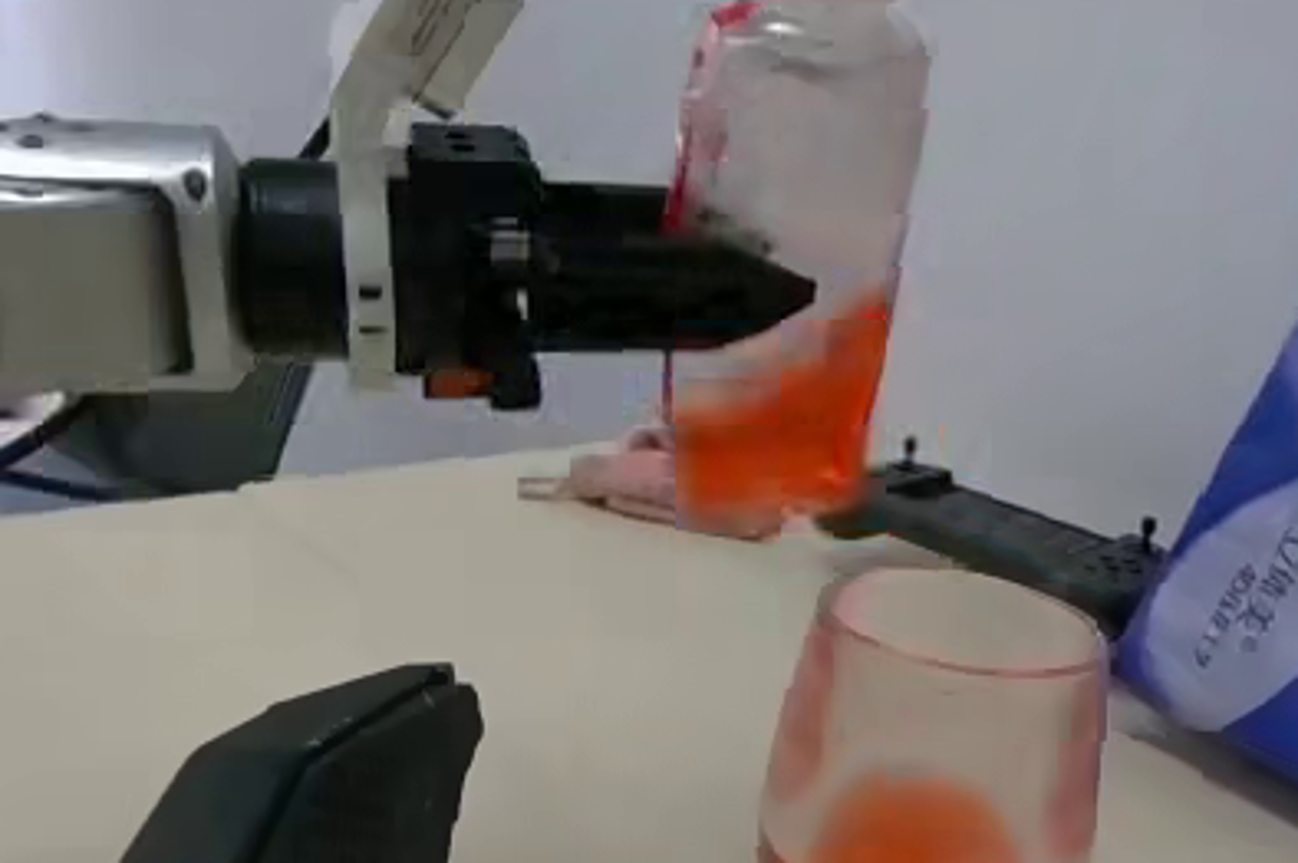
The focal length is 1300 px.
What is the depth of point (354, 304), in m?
0.303
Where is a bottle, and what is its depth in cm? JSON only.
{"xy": [805, 90], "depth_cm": 31.4}
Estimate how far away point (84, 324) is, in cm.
28.9
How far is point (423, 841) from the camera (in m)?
0.092
